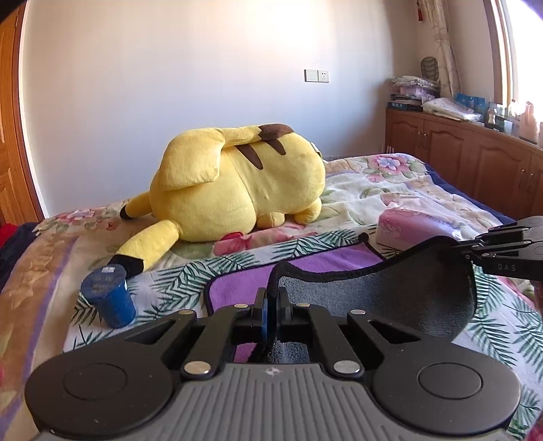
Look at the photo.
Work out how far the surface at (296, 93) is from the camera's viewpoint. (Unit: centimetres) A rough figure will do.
About 134 cm.

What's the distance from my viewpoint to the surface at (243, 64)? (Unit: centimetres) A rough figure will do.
Estimated at 118 cm.

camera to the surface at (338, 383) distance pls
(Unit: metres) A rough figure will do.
Close to 0.05 m.

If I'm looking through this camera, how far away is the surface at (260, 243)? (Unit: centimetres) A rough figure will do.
Roughly 47 cm.

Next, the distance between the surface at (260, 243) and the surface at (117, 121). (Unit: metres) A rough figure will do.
Roughly 1.23 m in a straight line.

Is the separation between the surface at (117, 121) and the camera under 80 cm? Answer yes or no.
no

